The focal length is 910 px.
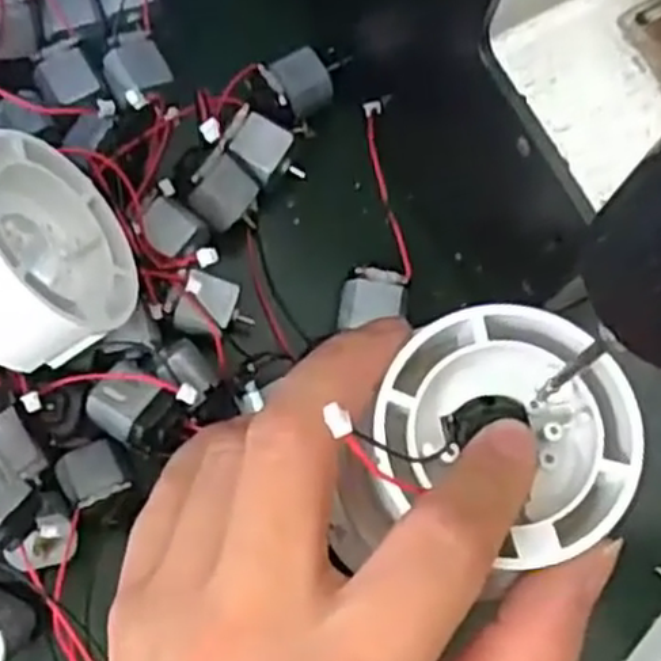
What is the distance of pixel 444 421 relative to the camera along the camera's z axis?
0.197 meters

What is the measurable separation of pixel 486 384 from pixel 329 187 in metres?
0.114

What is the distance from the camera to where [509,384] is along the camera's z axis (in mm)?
199

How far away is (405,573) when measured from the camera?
6.13 inches

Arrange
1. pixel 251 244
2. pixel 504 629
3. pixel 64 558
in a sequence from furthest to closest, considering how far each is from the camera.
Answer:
pixel 251 244
pixel 64 558
pixel 504 629

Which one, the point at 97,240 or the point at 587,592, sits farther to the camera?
the point at 97,240

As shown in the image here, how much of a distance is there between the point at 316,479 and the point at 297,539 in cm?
1.2

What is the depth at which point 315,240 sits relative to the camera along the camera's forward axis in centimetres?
28.8

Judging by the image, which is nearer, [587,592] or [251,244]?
[587,592]

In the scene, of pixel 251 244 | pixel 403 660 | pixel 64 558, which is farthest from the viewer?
pixel 251 244

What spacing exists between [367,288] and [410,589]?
0.127m

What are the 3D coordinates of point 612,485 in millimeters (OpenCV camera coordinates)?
(56, 31, 186)

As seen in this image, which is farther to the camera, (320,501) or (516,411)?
(516,411)

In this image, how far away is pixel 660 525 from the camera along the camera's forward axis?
26.8 centimetres

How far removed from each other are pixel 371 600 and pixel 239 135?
0.163 meters

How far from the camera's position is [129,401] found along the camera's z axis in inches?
9.26

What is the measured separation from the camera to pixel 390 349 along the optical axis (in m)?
0.190

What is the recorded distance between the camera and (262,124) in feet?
0.910

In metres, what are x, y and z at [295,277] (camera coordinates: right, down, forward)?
(-0.011, -0.016, 0.284)

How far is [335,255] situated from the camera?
0.289 metres

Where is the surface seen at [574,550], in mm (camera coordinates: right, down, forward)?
(48, 43, 181)

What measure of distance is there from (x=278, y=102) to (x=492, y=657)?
6.81 inches
